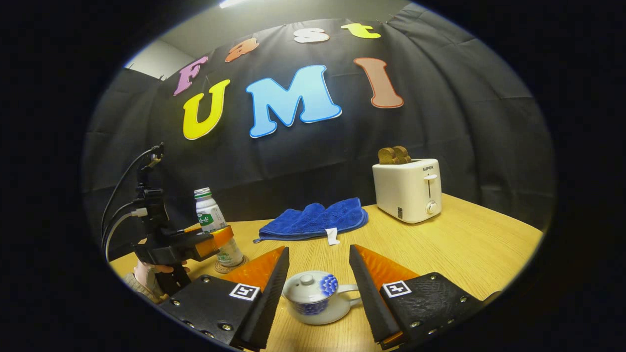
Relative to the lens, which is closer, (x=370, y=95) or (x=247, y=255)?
(x=247, y=255)

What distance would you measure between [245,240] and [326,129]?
488 millimetres

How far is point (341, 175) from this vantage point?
553mm

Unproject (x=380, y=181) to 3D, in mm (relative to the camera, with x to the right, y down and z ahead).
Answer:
(200, 18, 440)

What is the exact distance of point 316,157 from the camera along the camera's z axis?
21.65 inches

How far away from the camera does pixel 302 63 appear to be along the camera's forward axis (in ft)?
1.773

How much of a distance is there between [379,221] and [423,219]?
123mm

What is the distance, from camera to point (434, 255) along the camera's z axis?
16.9cm

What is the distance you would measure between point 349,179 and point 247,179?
37.8cm

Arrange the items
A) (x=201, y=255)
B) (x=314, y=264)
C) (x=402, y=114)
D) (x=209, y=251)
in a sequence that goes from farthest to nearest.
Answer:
(x=402, y=114) → (x=314, y=264) → (x=209, y=251) → (x=201, y=255)

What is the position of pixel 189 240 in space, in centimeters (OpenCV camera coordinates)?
(-18.7, 10.8, 16.6)

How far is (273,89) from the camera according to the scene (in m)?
0.538

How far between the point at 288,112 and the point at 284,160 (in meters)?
0.205

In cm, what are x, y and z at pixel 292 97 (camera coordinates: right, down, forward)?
(-7.8, -34.3, 53.9)

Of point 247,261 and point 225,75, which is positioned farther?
point 225,75

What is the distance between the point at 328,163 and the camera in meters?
0.550

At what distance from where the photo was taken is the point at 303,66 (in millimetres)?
540

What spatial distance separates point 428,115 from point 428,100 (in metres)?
0.079

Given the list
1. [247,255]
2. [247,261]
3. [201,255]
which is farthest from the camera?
[247,255]

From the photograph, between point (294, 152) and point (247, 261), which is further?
point (294, 152)

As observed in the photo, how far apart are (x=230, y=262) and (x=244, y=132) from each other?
19.98 inches

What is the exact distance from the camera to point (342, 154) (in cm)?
54.6

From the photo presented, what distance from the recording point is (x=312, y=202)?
1.858 ft
